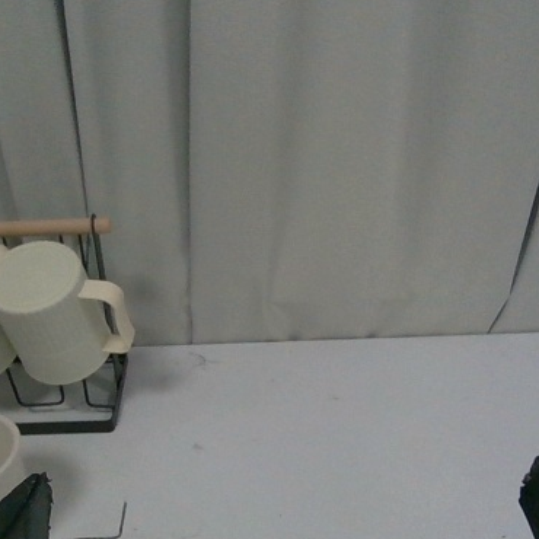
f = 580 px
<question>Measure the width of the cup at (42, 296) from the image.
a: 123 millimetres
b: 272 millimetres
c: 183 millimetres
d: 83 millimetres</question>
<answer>d</answer>
